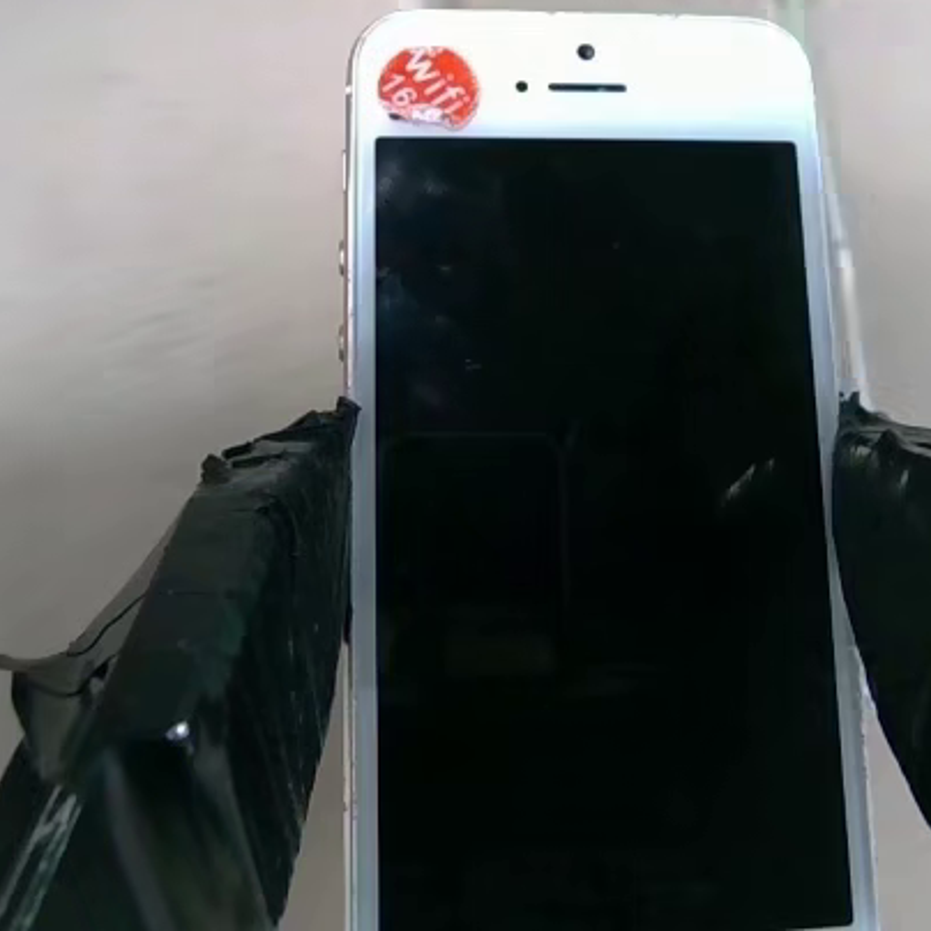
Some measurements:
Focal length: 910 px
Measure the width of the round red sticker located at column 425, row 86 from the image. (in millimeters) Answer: 12 millimeters
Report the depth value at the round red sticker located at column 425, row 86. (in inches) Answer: 4.4 inches
